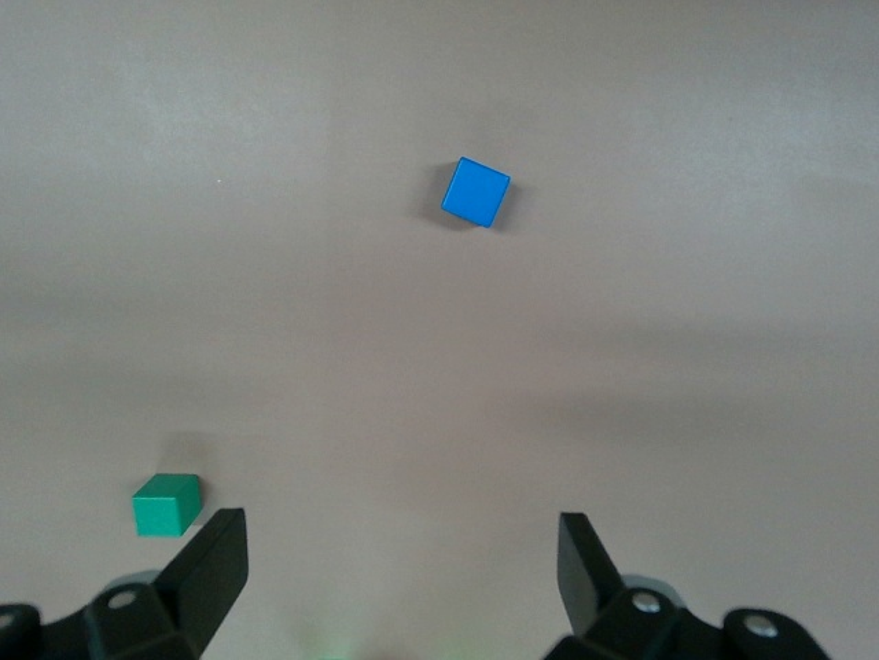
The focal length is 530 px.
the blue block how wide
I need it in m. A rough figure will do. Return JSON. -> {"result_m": 0.05}
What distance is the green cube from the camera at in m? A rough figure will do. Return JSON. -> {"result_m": 0.56}
